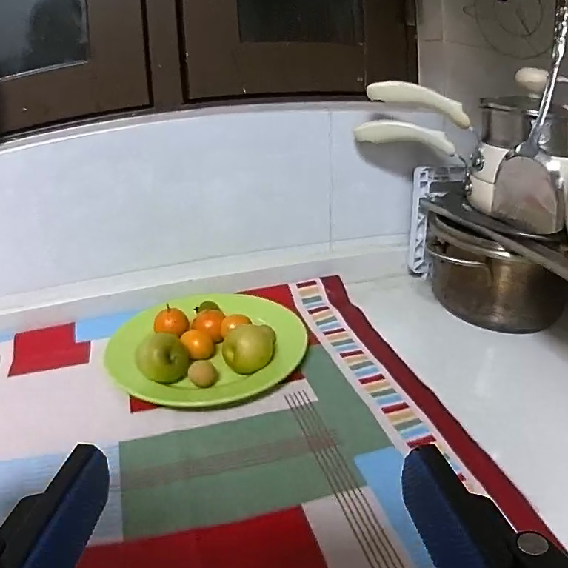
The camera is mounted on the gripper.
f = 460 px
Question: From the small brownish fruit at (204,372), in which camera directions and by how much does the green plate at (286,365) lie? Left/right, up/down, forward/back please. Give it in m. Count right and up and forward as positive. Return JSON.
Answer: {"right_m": 0.080, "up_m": 0.006, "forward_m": 0.010}

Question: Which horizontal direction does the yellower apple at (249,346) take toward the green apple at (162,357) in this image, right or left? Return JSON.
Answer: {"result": "left"}

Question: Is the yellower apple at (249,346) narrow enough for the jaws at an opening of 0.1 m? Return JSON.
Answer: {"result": true}

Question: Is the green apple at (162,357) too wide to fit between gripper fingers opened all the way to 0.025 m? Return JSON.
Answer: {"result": true}

